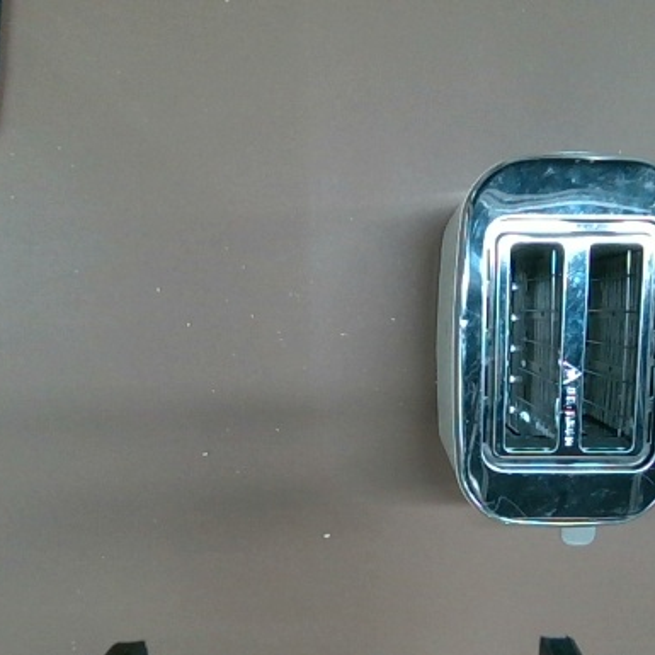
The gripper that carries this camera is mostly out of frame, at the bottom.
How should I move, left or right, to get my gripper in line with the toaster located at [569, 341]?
Compared with the jaws, the toaster located at [569, 341] is off to the right.
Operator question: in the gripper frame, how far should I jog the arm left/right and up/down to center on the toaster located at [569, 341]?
To center the toaster located at [569, 341] on the tool axis, the gripper moves 133 mm to the right and 74 mm up.
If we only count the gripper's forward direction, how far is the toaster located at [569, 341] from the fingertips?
Ignoring sideways offset, the toaster located at [569, 341] is ahead of the fingertips along the approach axis by 283 mm.
